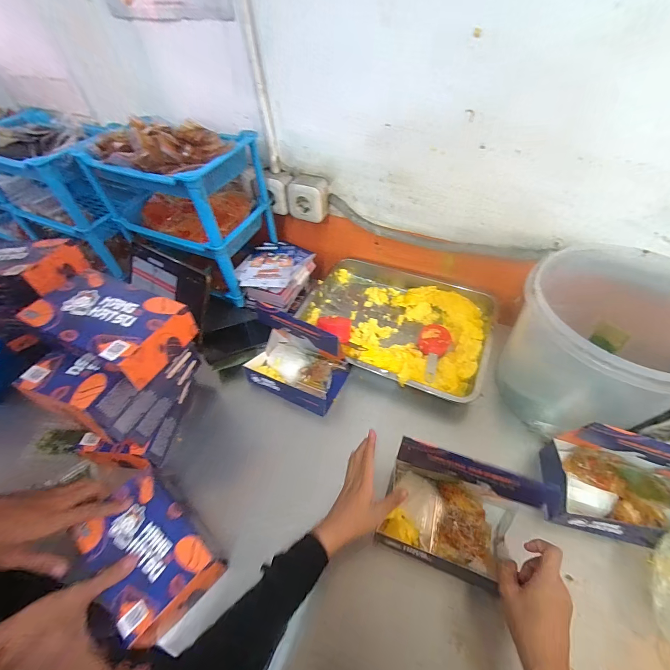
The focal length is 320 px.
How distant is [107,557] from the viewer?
413mm

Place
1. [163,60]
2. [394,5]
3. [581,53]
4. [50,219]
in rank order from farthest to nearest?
[50,219] → [163,60] → [394,5] → [581,53]

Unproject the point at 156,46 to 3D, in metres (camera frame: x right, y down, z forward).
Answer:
(-0.349, -0.562, 0.630)

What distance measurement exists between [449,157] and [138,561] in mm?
761

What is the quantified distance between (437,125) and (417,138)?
0.123ft

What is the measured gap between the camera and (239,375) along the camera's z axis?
2.225ft

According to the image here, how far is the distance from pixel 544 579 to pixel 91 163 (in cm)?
93.0

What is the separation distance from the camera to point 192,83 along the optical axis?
65.8cm

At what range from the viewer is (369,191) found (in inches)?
26.21

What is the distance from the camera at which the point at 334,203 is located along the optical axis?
2.339 ft

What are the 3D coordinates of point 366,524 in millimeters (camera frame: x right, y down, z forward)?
(39, 232, 396)

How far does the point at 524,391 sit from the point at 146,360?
22.58 inches

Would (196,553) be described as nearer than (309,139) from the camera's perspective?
Yes

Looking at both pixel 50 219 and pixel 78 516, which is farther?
pixel 50 219

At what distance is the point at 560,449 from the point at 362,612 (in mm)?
369

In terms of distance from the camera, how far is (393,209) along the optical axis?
2.214ft

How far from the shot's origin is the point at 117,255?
30.81 inches

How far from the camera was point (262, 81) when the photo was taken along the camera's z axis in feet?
1.956

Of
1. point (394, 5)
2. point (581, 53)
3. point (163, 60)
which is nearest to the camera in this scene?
point (581, 53)

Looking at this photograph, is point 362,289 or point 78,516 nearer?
point 78,516

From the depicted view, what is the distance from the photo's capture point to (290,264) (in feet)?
2.412

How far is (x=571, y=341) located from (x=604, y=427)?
119 mm

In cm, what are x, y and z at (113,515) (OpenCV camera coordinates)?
(-30.5, 24.8, 44.4)
